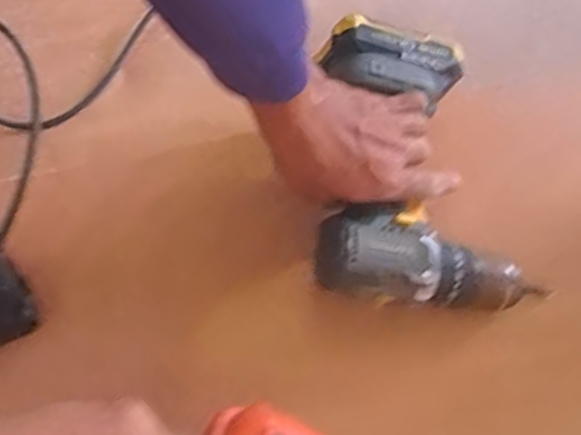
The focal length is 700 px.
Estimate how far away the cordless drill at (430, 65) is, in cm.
55.7
